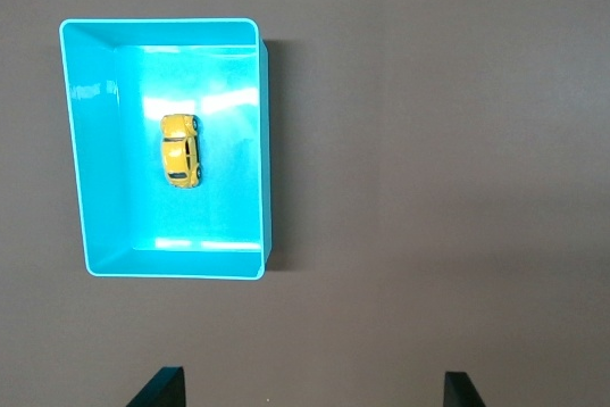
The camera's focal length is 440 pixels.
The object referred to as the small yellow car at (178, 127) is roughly ten centimetres long.
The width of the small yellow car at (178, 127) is five centimetres.
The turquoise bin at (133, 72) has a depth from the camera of sixty-three centimetres.
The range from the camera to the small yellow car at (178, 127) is sixty-one centimetres.
